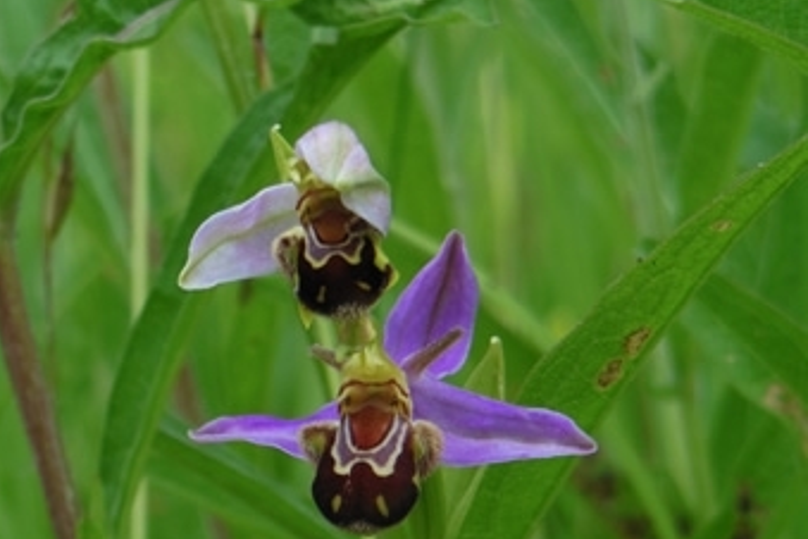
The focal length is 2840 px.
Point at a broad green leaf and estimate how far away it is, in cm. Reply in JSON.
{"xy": [168, 294], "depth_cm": 26.7}
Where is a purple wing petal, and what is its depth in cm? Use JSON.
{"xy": [494, 428], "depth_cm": 21.5}
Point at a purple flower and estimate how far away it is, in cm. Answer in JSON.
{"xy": [406, 411], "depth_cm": 21.5}
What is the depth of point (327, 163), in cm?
22.0
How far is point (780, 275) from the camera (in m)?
0.305
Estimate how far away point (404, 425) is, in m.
0.213
